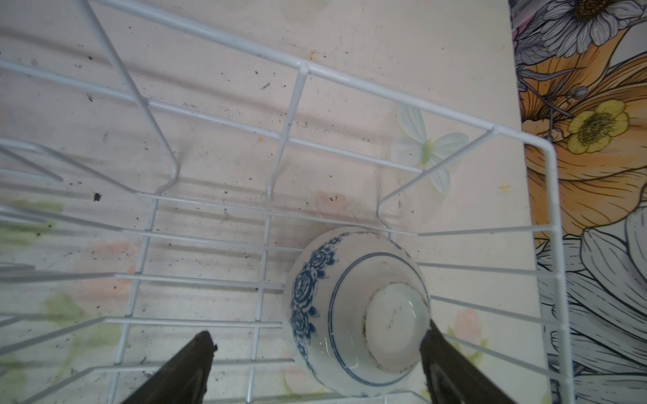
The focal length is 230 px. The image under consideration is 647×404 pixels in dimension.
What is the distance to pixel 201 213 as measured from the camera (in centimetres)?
18.4

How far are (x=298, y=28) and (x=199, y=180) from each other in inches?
6.99

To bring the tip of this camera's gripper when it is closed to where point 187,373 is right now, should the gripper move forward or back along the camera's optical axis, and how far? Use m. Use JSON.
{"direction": "back", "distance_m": 0.021}

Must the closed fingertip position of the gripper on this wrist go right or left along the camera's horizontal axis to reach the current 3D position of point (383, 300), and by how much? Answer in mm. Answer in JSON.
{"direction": "right", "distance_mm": 38}

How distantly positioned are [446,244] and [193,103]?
0.933ft

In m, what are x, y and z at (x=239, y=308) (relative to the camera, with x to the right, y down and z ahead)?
(-0.063, 0.072, 0.183)

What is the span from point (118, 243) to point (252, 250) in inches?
3.73

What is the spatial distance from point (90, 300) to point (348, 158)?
230 millimetres

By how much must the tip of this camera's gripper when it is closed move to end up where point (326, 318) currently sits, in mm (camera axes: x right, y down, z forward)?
(6, 6, 37)

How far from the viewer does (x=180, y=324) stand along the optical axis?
16.9cm

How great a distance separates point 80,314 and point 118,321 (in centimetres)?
2.3

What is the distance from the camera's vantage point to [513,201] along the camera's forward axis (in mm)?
295

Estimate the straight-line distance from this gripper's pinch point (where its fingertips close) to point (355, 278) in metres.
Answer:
0.048

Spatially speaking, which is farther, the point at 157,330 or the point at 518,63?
the point at 518,63

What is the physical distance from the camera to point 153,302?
16.7 cm

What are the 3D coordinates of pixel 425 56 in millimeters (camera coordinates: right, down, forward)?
(136, -184, 282)

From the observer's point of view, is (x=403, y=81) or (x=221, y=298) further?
(x=403, y=81)

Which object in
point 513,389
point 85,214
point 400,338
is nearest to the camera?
point 400,338

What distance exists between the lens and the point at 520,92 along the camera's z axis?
39.4 cm

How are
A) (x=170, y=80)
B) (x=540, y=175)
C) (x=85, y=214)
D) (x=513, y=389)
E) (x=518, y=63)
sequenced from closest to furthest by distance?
(x=85, y=214), (x=170, y=80), (x=513, y=389), (x=540, y=175), (x=518, y=63)

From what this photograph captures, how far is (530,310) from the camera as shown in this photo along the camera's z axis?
0.915 feet

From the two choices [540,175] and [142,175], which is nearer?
[142,175]

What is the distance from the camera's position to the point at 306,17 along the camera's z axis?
0.238 meters

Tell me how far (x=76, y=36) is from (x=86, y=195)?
0.383 ft

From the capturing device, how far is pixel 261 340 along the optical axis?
18.5 centimetres

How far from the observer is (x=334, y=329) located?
0.128 metres

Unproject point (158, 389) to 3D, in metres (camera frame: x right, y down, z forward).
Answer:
(-0.044, 0.046, 0.063)
